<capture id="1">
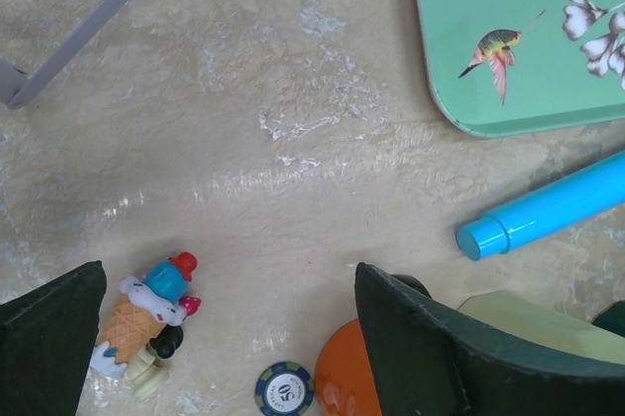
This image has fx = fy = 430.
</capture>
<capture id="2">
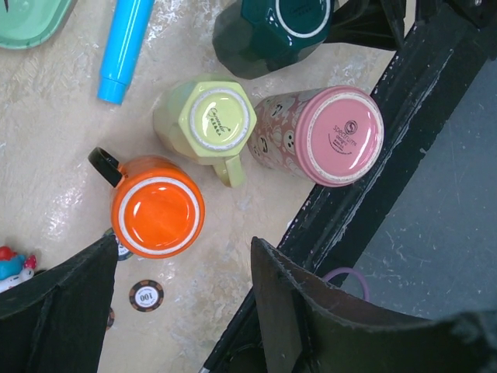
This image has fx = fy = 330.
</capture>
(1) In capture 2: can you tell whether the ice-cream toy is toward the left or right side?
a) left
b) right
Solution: a) left
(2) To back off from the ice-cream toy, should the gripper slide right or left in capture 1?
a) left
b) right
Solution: b) right
